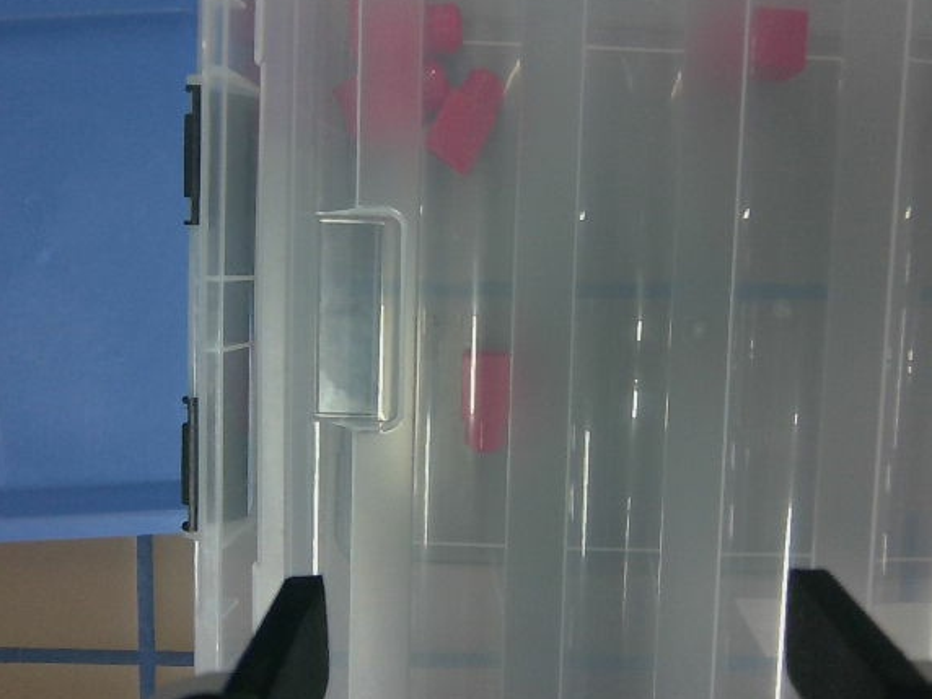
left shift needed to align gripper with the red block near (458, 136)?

yes

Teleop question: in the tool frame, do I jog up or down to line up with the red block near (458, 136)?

up

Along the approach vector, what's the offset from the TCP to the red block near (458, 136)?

6.0 in

